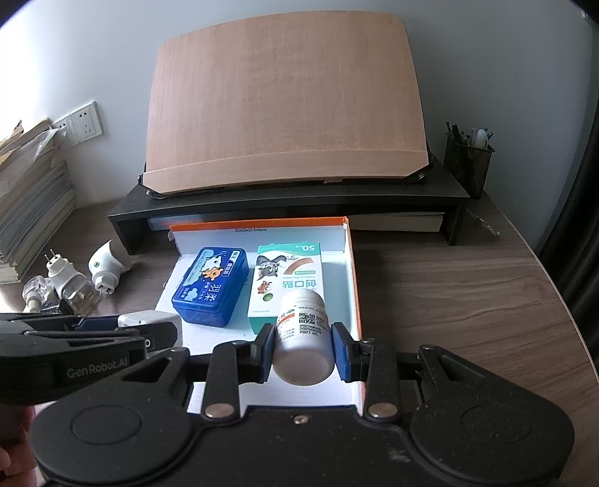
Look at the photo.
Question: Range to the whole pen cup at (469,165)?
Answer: roughly 15.5 inches

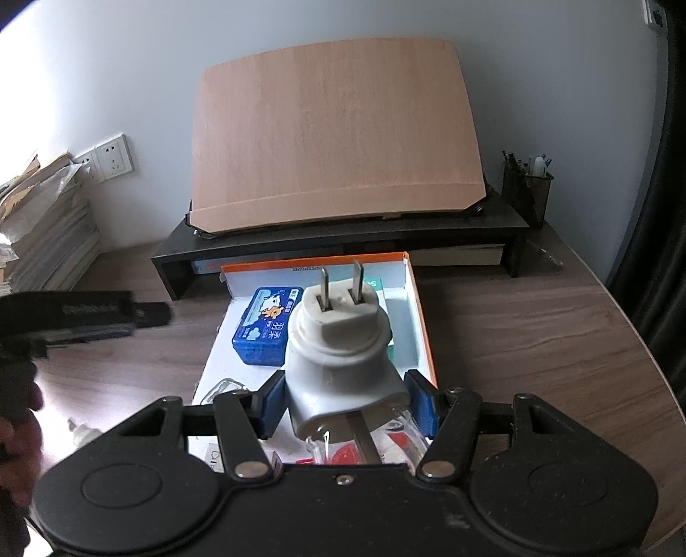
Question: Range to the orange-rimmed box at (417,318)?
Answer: roughly 11.2 inches

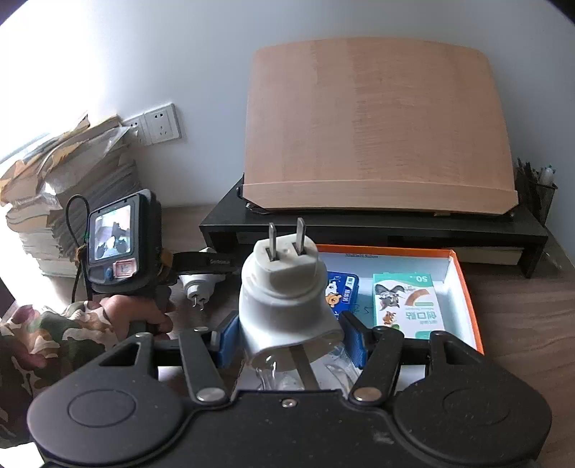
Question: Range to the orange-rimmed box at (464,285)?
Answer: roughly 9.3 inches

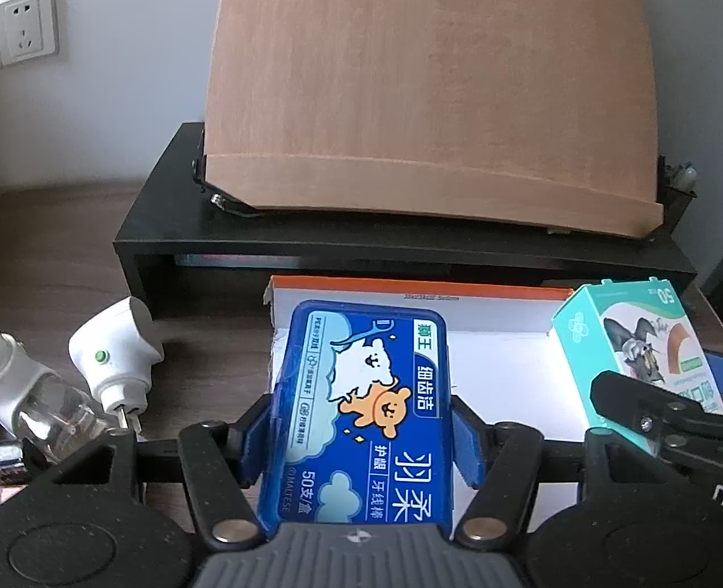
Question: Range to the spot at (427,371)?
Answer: roughly 5.5 inches

